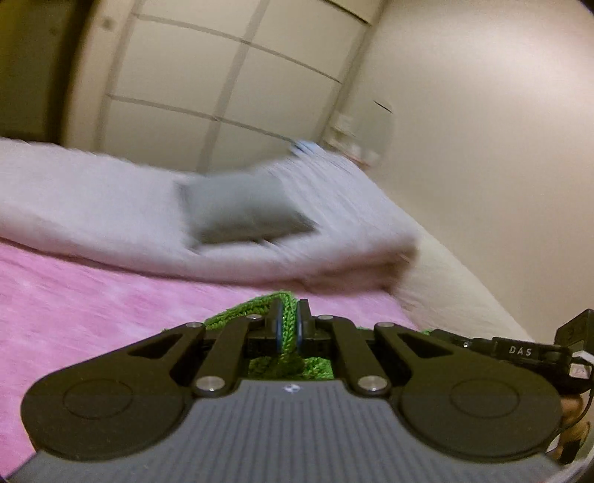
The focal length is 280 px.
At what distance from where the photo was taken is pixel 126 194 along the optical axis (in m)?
0.799

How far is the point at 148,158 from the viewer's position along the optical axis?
1921mm

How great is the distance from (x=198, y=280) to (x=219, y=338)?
2.389 feet

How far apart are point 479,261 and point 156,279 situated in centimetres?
121.9

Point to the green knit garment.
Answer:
(285, 326)

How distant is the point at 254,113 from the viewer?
207.4 centimetres

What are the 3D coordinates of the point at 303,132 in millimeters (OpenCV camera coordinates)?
(110, -921, 2323)

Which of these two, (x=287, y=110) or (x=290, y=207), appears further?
(x=287, y=110)

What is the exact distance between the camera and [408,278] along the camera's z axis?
1076 mm

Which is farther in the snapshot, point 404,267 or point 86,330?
point 404,267

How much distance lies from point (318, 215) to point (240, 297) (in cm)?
38.0

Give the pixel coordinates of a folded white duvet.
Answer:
(110, 208)

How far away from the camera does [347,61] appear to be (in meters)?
2.013

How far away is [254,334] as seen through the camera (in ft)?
0.314

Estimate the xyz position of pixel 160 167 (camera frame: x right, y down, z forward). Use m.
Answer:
(-1.050, -0.552, 1.992)

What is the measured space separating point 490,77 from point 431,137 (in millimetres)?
502

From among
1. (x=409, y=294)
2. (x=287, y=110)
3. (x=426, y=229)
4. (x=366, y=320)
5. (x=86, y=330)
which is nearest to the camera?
(x=86, y=330)

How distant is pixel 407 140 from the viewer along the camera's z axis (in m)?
1.420

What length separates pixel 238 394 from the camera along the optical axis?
0.186ft
